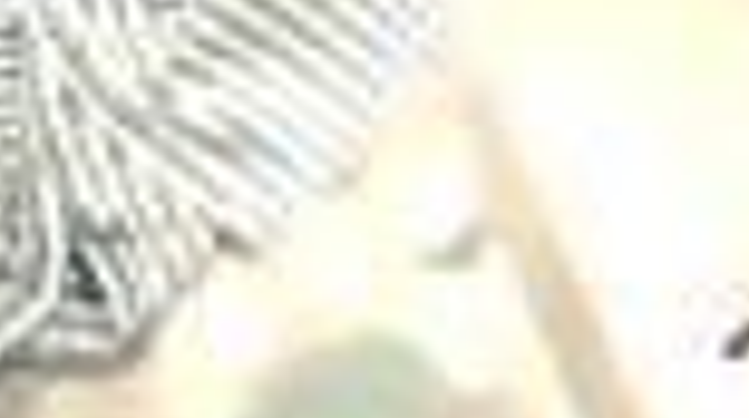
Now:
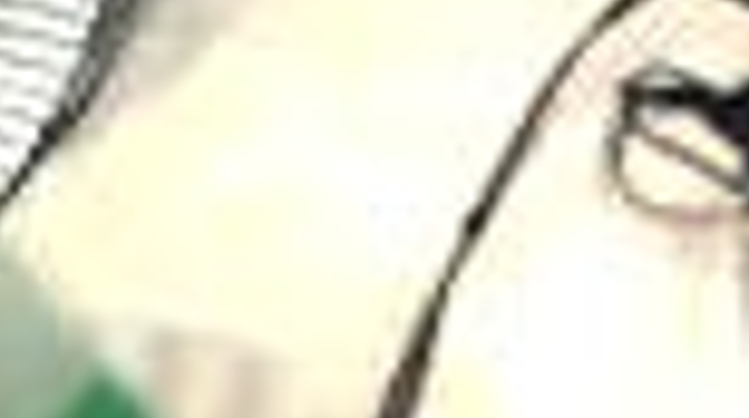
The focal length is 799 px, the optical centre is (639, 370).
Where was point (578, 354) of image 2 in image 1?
out of view
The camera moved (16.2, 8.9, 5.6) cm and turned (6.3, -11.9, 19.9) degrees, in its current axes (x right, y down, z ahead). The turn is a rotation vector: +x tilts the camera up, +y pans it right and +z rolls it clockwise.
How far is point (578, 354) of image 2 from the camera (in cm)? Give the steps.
Match in image 1: out of view, so can't triangulate
Estimated depth ≈ 26.8 cm
